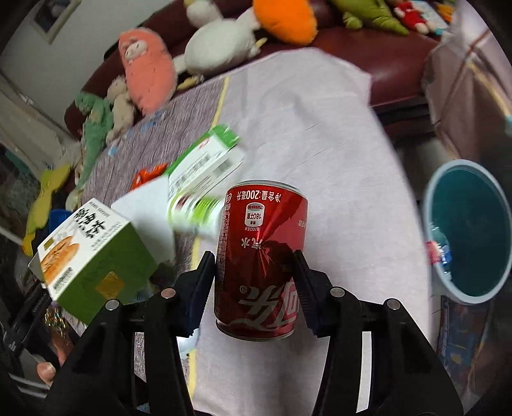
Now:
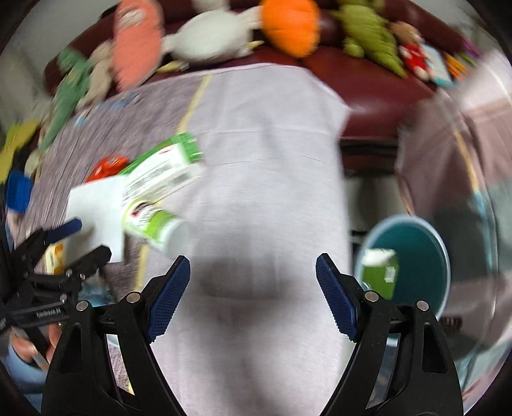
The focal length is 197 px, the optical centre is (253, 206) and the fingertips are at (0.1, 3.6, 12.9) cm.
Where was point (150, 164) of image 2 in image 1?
[189, 161]
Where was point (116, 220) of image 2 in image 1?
[163, 220]
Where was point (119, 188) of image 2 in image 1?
[162, 188]
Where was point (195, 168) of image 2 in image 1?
[236, 153]
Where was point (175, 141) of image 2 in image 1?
[211, 134]
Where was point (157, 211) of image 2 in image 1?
[204, 196]
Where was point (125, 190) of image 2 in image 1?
[168, 189]
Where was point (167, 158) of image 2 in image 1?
[206, 150]
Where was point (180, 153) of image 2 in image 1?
[218, 142]
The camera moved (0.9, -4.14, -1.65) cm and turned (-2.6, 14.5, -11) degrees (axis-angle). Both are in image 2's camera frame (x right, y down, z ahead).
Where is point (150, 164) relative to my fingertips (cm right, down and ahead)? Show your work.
Match in image 1: (189, 161)
Lens distortion: significant, but it mostly cancels in the depth
Without the rotation = (189, 161) rotated by (2.6, -14.5, 11) degrees = (139, 127)
Shift in y = 127 - 164 = -37 px
Pixels from centre = 127 - 206 = -79 px
Depth = (focal length · move down - pixels from centre · move ahead) / shift = (197 · (-4.14) - (-79) · (-1.65)) / (-37) = (-815.58 - 130.35) / (-37) = -945.93 / (-37) = 25.6 cm
Right of the camera ≈ -15.1 cm
Down from the camera ≈ -6.0 cm
From the fingertips = (right, down, depth) - fingertips = (-15.1, -6.0, 25.6) - (0.1, 3.6, 12.9) = (-15.2, -9.6, 12.7) cm
Would closing now pinch that exact spot? no
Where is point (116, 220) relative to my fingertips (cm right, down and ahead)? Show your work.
Match in image 1: (163, 220)
Lens distortion: too large to triangulate
Depth ≈ 22.5 cm
Right of the camera ≈ -19.0 cm
Down from the camera ≈ 2.1 cm
From the fingertips = (right, down, depth) - fingertips = (-19.0, 2.1, 22.5) - (0.1, 3.6, 12.9) = (-19.1, -1.5, 9.6) cm
Would closing now pinch that exact spot? no
